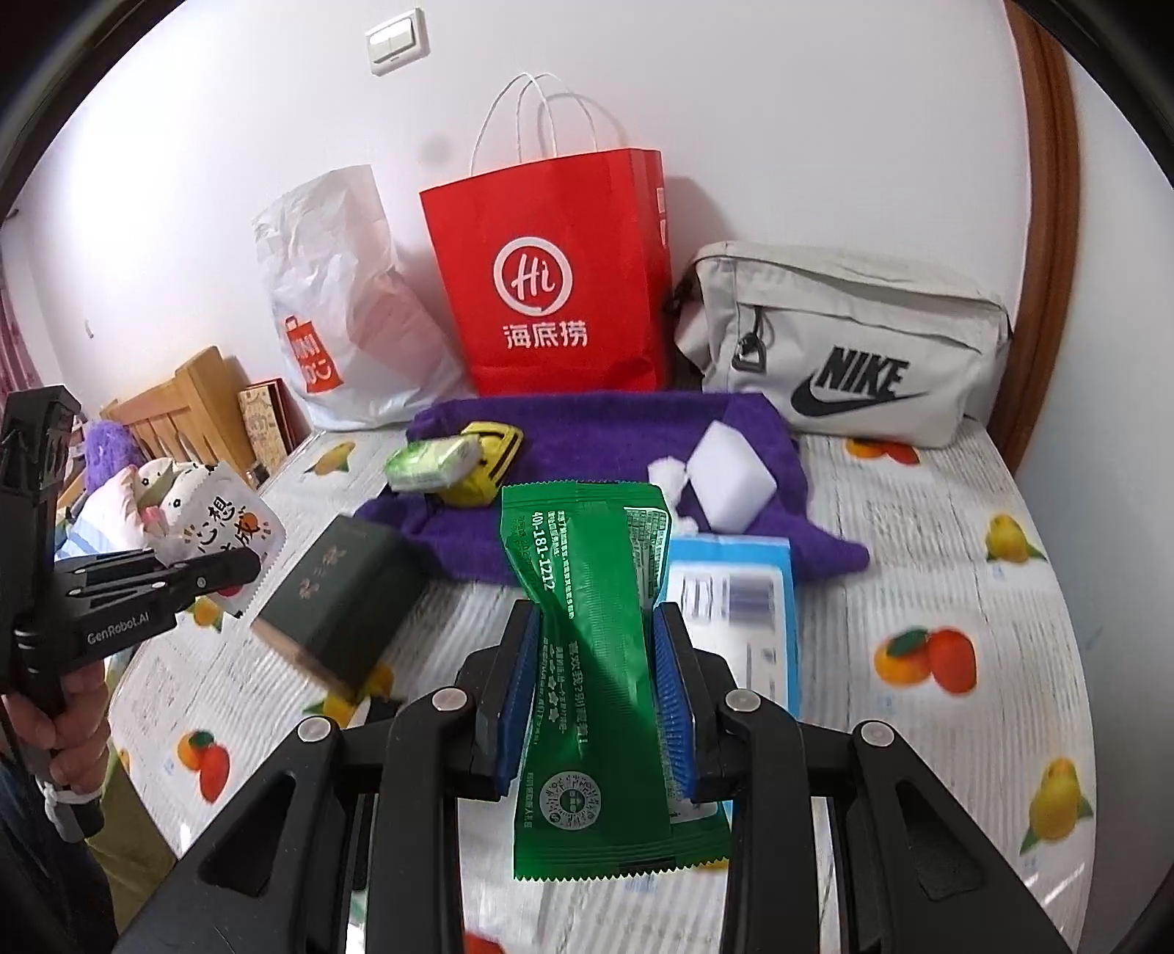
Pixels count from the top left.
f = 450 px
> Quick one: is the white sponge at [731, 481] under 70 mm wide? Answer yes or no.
Yes
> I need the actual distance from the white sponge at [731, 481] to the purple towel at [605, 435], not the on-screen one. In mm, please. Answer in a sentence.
A straight line from the white sponge at [731, 481] to the purple towel at [605, 435] would be 178 mm long.
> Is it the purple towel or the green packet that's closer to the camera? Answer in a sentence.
Comparing the purple towel with the green packet, the nearer to the camera is the green packet.
